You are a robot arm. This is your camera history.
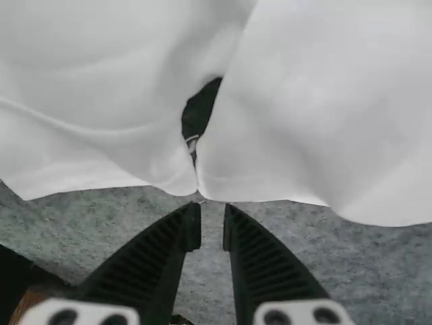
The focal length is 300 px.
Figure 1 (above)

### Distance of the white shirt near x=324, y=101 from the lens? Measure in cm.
11.1 centimetres

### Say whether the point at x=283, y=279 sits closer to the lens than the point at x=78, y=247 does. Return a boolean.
true

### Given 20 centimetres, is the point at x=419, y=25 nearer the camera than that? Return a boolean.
true

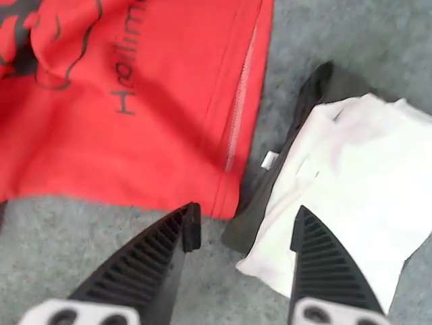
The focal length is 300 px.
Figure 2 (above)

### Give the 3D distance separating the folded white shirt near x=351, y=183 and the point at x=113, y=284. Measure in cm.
17.3 centimetres

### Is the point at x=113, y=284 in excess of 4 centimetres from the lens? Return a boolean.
true

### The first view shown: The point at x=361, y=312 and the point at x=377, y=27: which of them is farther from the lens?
the point at x=361, y=312

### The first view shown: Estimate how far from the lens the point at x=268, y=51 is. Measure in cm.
10.4 centimetres

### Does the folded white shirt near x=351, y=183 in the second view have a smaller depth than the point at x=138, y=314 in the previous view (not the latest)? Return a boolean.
false

